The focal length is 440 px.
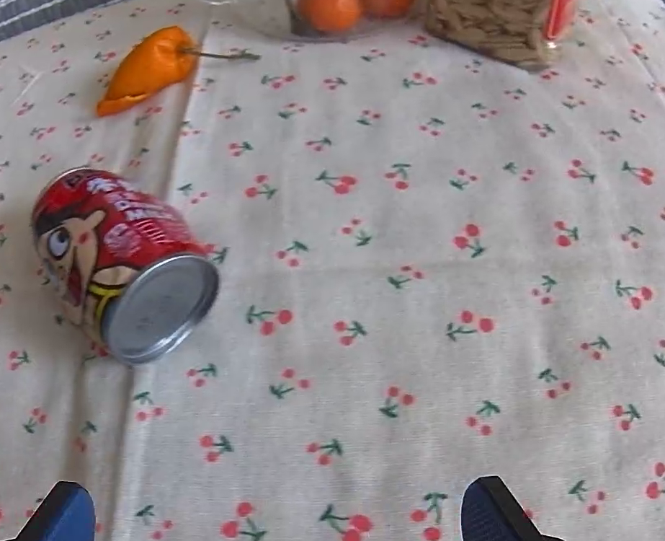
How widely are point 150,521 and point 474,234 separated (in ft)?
0.576

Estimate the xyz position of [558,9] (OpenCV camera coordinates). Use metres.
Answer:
(0.129, -0.150, 0.245)

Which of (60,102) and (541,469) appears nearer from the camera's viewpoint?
(541,469)

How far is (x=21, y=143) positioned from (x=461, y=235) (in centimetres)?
27.3

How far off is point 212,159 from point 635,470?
0.238 metres

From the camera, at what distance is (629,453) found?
6.46 inches

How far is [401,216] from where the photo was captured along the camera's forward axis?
8.89 inches

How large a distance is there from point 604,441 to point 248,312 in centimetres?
15.0

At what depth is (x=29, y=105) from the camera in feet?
0.994

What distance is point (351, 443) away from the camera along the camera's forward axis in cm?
17.6

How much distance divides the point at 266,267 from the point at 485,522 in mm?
147

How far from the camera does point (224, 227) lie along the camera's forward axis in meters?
0.230

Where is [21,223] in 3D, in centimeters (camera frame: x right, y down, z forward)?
(-17.2, -3.0, 25.0)

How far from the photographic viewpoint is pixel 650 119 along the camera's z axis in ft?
0.835

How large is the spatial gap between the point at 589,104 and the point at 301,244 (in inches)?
7.39

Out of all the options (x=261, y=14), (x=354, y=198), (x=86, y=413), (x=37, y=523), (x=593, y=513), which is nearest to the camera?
(x=37, y=523)

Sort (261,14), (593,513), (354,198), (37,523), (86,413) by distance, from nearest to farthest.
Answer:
(37,523)
(593,513)
(86,413)
(354,198)
(261,14)

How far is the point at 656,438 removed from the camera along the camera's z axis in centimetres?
16.6

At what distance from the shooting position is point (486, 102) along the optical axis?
26.2 centimetres

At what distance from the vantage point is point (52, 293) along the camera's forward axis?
22.4 centimetres

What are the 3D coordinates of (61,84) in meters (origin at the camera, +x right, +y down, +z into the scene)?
(-0.185, -0.136, 0.310)

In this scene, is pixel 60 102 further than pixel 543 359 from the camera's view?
Yes

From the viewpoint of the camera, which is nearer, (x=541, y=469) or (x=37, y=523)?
(x=37, y=523)
